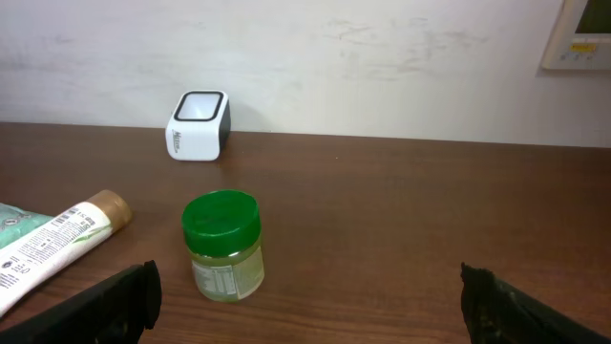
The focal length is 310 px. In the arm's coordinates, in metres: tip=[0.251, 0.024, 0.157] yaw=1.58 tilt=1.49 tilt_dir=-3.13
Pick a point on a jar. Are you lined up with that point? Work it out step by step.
Jar: at (221, 223)
Going straight down, the gripper lands: below the picture
Error right in the picture ≈ -0.069 m
Error up in the picture ≈ 0.135 m
Picture right, in the arm's axes = (cos(yaw), sin(yaw)) = (cos(1.58), sin(1.58)) = (-0.009, 1.000)
Picture up, in the arm's axes = (-sin(yaw), cos(yaw)) = (-1.000, -0.009)
Move = error right × picture right + error up × picture up = -0.069 × (-0.009, 1.000) + 0.135 × (-1.000, -0.009) = (-0.134, -0.070) m
Target = tip + move = (0.251, 0.024) + (-0.134, -0.070) = (0.117, -0.046) m
Distance to move = √((-0.134)² + (-0.070)²) = 0.151 m
Lined up (within 0.02 m)? 0.151 ≥ 0.02, so no
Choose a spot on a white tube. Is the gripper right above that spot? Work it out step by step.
White tube: at (48, 248)
Going straight down, the gripper lands: below the picture
Error right in the picture ≈ -0.249 m
Error up in the picture ≈ 0.152 m
Picture right, in the arm's axes = (cos(yaw), sin(yaw)) = (cos(1.58), sin(1.58)) = (-0.009, 1.000)
Picture up, in the arm's axes = (-sin(yaw), cos(yaw)) = (-1.000, -0.009)
Move = error right × picture right + error up × picture up = -0.249 × (-0.009, 1.000) + 0.152 × (-1.000, -0.009) = (-0.150, -0.250) m
Target = tip + move = (0.251, 0.024) + (-0.150, -0.250) = (0.101, -0.226) m
Distance to move = √((-0.150)² + (-0.250)²) = 0.292 m
Lined up (within 0.02 m)? 0.292 ≥ 0.02, so no
